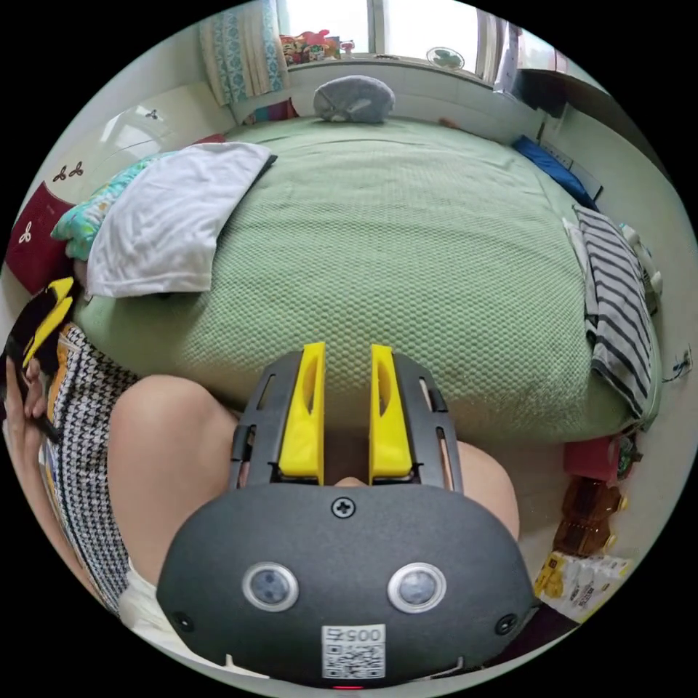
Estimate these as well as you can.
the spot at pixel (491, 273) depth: 0.21 m
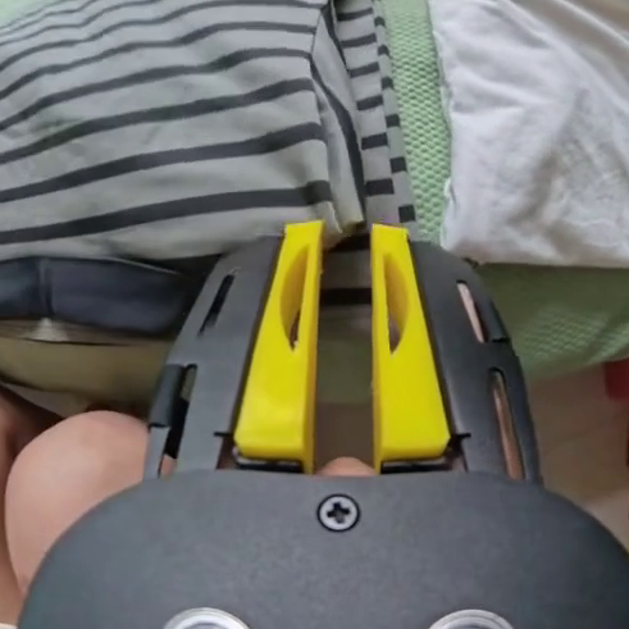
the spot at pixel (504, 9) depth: 0.21 m
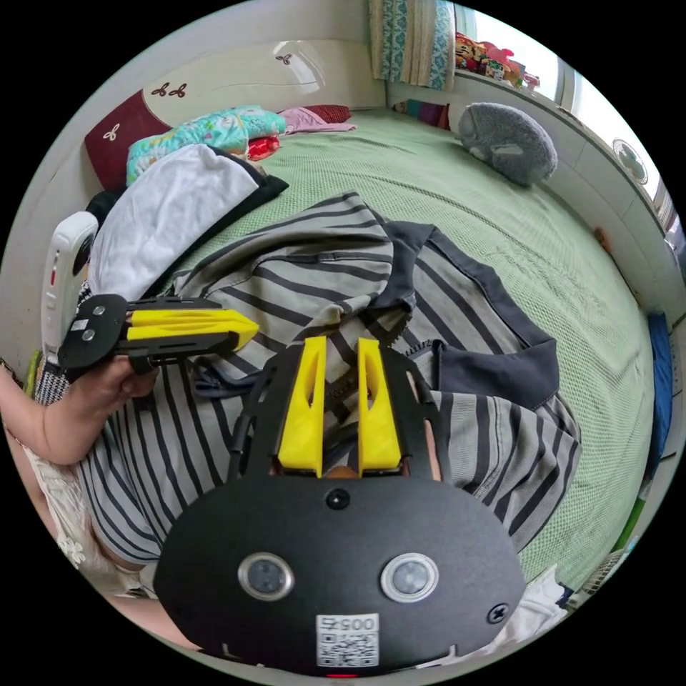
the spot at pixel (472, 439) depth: 0.13 m
